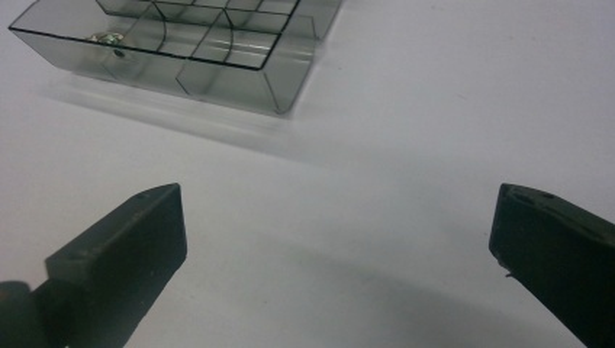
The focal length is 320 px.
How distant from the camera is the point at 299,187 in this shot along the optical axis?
16.3 cm

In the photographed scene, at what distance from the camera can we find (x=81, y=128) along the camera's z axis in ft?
0.69

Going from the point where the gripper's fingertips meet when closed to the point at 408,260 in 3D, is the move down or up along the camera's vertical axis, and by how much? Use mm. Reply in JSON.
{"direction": "down", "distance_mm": 32}

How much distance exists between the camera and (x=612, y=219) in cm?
13.3

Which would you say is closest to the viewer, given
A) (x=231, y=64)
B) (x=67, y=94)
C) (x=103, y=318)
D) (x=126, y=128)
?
(x=103, y=318)

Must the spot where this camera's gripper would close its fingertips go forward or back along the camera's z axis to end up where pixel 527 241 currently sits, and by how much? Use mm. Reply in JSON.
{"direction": "back", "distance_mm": 35}

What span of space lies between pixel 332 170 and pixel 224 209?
6.0cm

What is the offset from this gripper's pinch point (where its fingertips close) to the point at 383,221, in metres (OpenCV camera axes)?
(0.027, 0.016, 0.036)

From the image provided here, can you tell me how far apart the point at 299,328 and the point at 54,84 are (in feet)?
0.83

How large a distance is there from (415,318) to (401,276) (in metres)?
0.02

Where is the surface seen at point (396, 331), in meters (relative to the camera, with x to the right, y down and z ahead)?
(0.036, 0.064, 0.128)

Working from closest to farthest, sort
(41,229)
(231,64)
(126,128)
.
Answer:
(231,64) → (41,229) → (126,128)

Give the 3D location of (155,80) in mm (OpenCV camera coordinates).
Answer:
(-92, -57, 192)

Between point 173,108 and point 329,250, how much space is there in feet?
0.45

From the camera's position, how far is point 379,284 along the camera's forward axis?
0.447 feet

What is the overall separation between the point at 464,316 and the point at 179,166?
0.16m

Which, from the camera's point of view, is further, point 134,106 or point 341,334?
point 134,106

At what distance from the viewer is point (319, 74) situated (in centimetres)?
19.6

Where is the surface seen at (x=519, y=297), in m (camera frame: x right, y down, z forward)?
(0.086, 0.050, 0.126)

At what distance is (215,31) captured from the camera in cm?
22.1

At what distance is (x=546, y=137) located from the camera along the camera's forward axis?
155 millimetres

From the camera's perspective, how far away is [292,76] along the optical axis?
176 millimetres

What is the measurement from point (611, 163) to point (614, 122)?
0.02 metres

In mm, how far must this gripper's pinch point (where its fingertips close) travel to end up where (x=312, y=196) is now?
48

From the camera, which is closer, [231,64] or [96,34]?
[231,64]

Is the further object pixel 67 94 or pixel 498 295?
pixel 67 94

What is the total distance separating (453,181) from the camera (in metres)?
0.15
